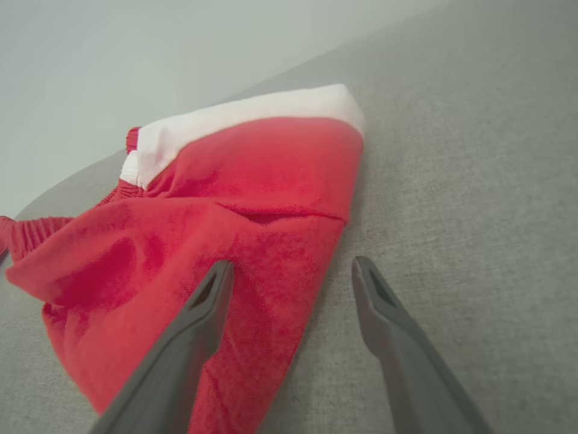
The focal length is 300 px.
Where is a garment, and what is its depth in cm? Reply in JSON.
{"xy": [241, 198], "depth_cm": 11.9}
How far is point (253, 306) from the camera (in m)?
0.108
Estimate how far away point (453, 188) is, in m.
0.123
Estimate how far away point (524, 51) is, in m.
0.153
